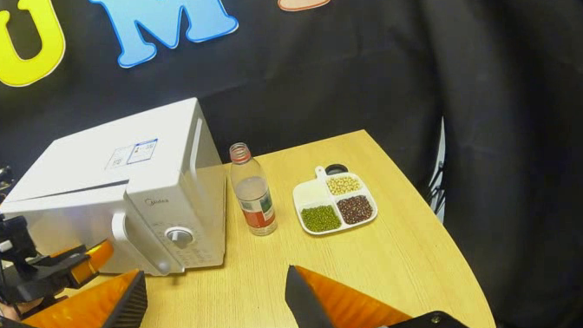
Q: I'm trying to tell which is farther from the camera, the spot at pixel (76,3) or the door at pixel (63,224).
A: the spot at pixel (76,3)
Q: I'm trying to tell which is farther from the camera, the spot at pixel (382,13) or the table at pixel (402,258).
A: the spot at pixel (382,13)
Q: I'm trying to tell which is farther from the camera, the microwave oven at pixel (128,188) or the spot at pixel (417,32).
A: the spot at pixel (417,32)
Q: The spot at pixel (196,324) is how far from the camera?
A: approx. 36.5 centimeters
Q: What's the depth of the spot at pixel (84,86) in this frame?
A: approx. 54.9 centimeters
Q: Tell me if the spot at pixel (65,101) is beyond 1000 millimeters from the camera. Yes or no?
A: no
